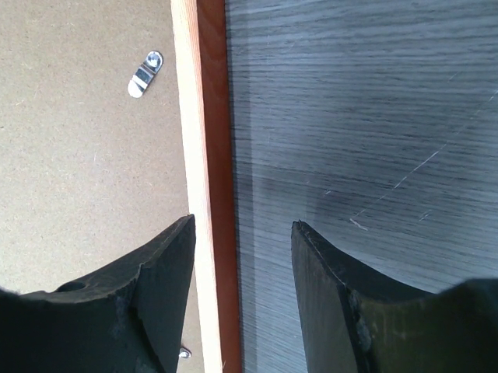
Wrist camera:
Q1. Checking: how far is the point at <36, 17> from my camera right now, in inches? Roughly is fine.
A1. Around 9 inches.

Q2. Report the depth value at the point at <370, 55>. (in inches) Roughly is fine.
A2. Around 5 inches.

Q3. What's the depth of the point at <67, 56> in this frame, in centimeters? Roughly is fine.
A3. Around 21 centimeters.

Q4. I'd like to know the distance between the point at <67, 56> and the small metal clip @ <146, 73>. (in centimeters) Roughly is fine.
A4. Around 7 centimeters.

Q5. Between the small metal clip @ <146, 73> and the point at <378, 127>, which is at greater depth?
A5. The small metal clip @ <146, 73>.

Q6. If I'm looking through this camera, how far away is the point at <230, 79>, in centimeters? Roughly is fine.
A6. Around 16 centimeters.

